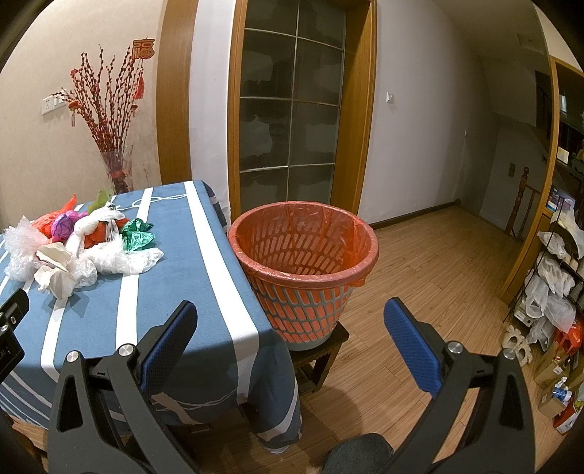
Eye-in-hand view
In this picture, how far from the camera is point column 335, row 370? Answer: It's about 872 millimeters away.
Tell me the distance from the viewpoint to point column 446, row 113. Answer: About 1912 millimeters from the camera.
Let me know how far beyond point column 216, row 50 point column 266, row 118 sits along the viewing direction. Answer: Just about 603 millimeters.
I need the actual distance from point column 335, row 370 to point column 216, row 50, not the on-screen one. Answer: Roughly 1626 millimeters.
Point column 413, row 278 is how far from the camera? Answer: It's roughly 1457 millimeters from the lens.
